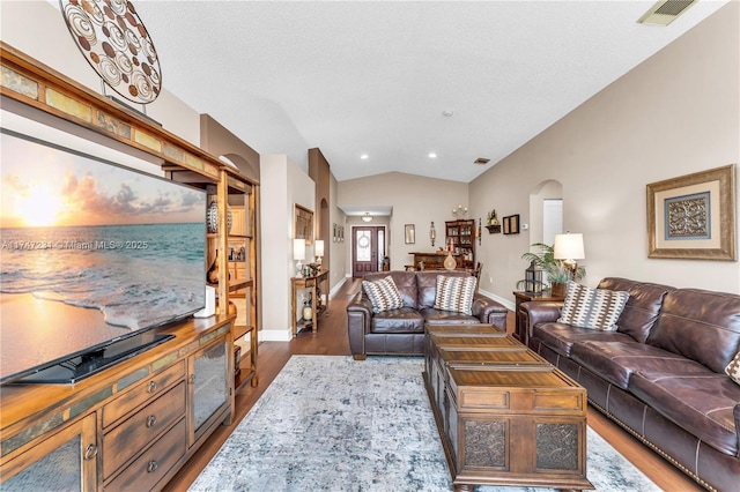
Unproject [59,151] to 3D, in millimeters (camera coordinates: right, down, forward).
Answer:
(-1191, -361, 1166)

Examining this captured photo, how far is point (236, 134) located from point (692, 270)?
15.9ft

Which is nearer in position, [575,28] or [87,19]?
[87,19]

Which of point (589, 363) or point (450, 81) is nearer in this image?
point (589, 363)

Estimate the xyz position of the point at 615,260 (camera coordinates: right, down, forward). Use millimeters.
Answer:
(2797, 165, 3461)

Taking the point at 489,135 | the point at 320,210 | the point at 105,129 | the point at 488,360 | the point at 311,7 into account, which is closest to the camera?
the point at 105,129

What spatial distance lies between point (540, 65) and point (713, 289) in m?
2.52

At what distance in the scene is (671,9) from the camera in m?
2.34

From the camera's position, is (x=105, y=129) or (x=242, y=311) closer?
(x=105, y=129)

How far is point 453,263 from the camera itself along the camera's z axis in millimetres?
6355

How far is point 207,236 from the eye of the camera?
232 cm

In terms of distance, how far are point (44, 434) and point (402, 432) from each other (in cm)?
185

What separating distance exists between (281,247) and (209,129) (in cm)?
171

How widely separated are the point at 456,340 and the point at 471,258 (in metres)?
6.17

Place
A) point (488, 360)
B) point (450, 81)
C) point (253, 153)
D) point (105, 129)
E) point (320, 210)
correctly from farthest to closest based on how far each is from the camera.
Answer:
point (320, 210) → point (253, 153) → point (450, 81) → point (488, 360) → point (105, 129)

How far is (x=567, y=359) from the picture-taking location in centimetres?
265

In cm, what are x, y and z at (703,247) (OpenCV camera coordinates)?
(276, 1, 251)

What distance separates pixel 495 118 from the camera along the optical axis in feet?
14.7

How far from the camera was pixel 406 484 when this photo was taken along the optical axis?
1.67 m

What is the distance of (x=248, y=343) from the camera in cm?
407

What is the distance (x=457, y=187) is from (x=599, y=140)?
504cm

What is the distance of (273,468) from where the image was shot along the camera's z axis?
1.79 meters

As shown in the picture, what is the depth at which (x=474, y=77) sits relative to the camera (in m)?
3.41
